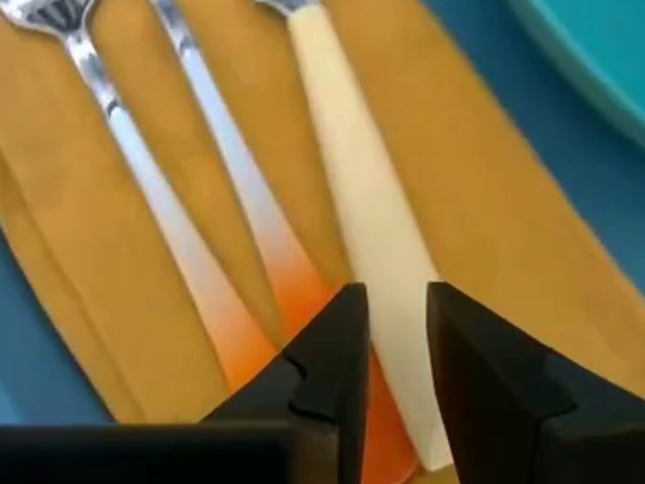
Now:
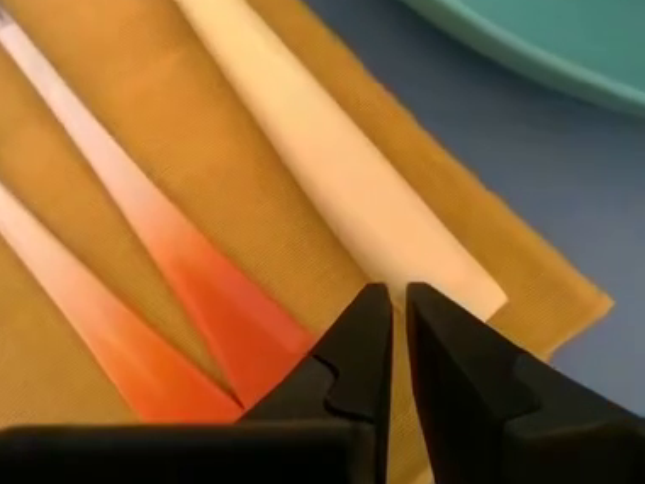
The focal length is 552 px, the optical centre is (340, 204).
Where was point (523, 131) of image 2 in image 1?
out of view
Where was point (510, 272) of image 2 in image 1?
[634, 351]
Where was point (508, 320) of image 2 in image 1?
hidden
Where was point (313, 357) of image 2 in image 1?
on the gripper
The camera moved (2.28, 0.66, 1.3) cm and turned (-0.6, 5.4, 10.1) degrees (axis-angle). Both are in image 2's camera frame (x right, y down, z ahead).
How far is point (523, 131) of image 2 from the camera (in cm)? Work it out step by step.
Match in image 1: out of view, so can't triangulate
Depth ≈ 14.1 cm
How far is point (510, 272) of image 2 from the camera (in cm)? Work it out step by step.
Match in image 1: (634, 351)
Lens distortion: small
Without the rotation = (634, 351) rotated by (0.6, -5.4, -10.1) degrees = (589, 292)
Shift in x = 589 - 510 = 79 px
Pixels from centre = 589 - 340 = 249 px
Depth = (focal length · move right - pixels from centre · move ahead) / shift = (552 · 2.28 - 249 · 1.3) / 79 = (1258.56 - 323.7) / 79 = 934.86 / 79 = 11.8 cm
